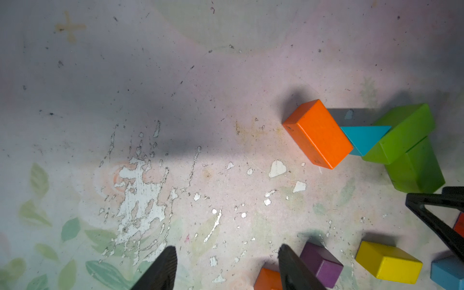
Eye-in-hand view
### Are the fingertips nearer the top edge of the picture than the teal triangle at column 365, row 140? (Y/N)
N.

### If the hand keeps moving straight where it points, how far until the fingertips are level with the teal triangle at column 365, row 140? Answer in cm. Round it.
About 8 cm.

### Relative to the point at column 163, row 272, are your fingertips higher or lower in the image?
The fingertips are higher in the image.

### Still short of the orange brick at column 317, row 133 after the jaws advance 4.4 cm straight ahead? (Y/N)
Y

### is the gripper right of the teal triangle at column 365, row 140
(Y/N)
N

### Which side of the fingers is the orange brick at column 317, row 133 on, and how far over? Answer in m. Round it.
Just about 0.08 m to the right.

